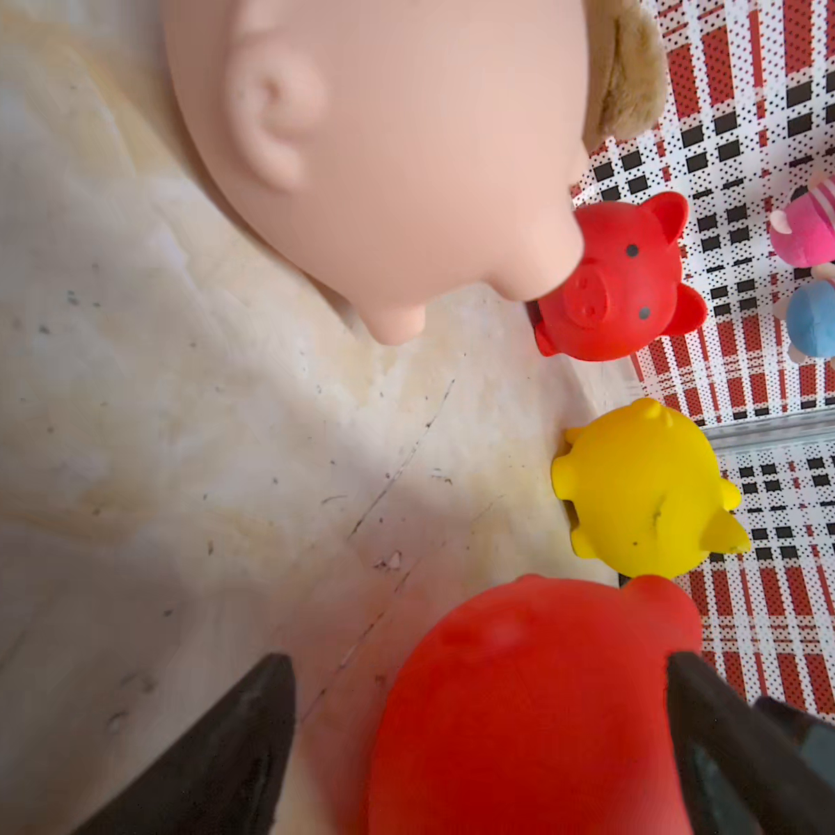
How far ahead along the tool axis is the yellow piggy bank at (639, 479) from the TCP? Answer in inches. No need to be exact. 7
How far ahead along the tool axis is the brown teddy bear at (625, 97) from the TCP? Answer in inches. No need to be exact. 10
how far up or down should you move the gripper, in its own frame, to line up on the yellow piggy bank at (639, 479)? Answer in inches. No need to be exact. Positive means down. 3
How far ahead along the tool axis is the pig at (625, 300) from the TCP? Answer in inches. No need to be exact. 9
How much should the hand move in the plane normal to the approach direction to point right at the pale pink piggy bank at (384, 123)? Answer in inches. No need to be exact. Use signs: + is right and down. (-1, -4)
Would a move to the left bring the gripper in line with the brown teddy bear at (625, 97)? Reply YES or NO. NO
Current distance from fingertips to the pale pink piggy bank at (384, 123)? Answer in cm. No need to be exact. 10
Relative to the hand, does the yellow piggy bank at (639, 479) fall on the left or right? right
